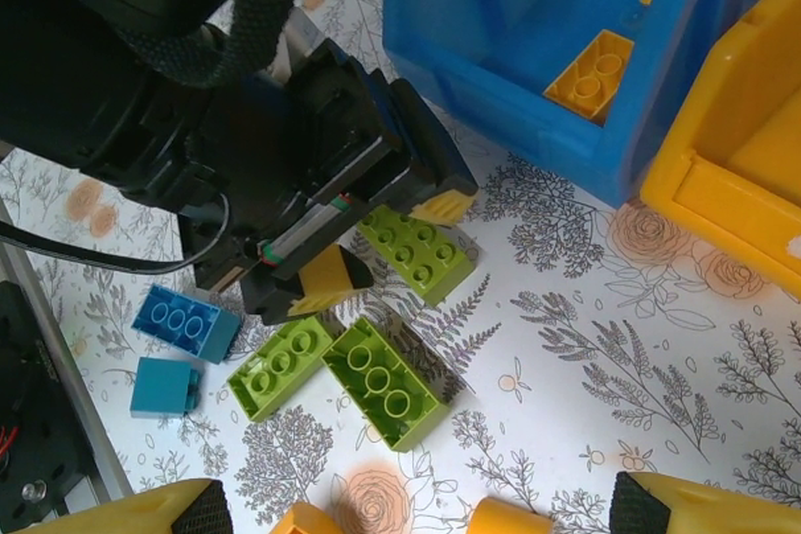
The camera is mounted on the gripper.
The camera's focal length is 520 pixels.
- Which sideways direction, left or right, would bring the gripper nearer to the blue brick seen at (196, 327) as the camera sees it?
- left
- From the camera's perspective, if the gripper moves sideways to knock the blue brick seen at (196, 327) aside, is the gripper side farthest from the blue brick seen at (196, 327) its left or right?
- right
